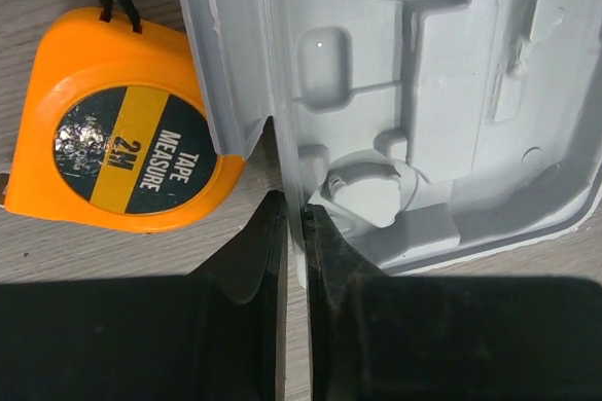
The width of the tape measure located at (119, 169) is 2.2 in.
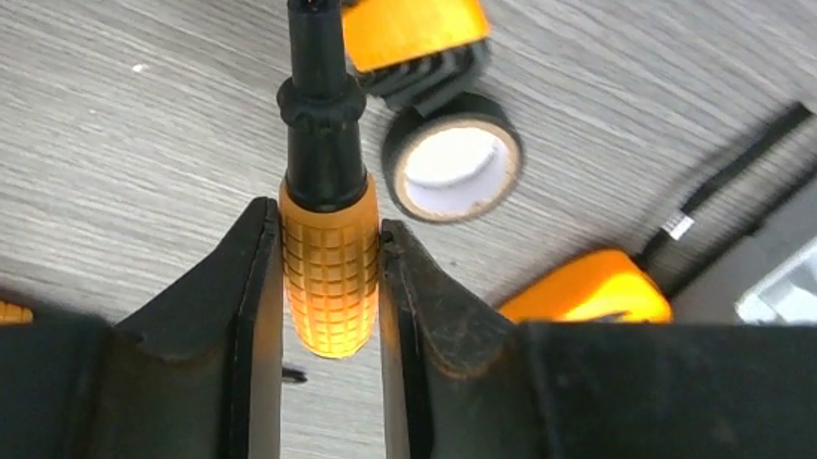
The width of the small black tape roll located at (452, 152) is 1.7 in.
